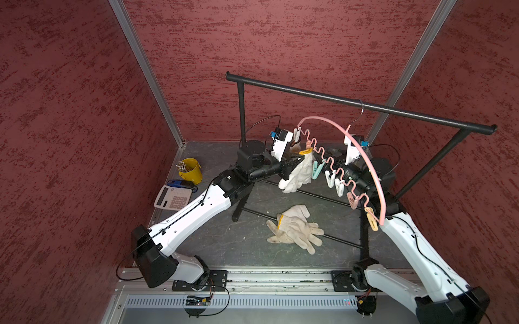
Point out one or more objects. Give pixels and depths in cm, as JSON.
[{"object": "blue stapler", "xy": [184, 184], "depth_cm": 97.7}, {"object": "yellow cup", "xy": [188, 168], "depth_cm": 94.4}]
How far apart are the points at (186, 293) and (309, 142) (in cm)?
71.8
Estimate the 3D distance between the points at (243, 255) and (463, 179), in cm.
84.9
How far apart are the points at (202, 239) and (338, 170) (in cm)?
65.6
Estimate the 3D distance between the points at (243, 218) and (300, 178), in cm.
36.9
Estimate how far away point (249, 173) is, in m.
0.507
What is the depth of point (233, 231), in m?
0.878
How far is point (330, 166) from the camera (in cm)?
58.4
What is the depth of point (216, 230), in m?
0.880
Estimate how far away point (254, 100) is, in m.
1.030
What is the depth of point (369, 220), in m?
0.498
